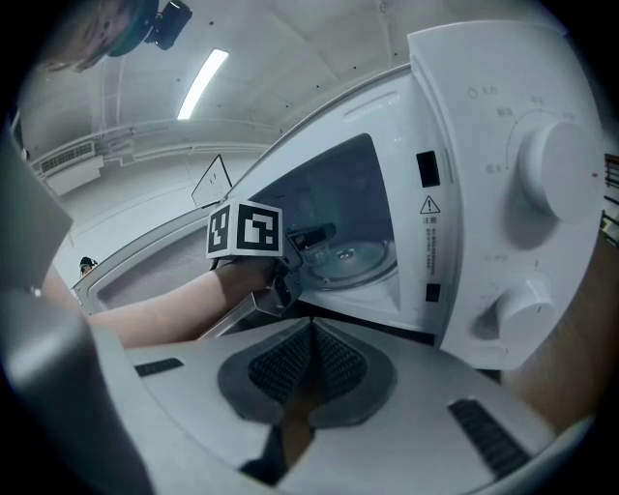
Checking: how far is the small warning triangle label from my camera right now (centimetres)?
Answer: 8.2 cm
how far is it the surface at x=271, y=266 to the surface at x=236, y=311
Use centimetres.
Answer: 18.8 cm
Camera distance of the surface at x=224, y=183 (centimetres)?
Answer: 136.4 cm
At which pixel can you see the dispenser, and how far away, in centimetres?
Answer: I'd need a view that shows the dispenser, and this one doesn't.
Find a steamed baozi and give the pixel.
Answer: I can't spot any steamed baozi.
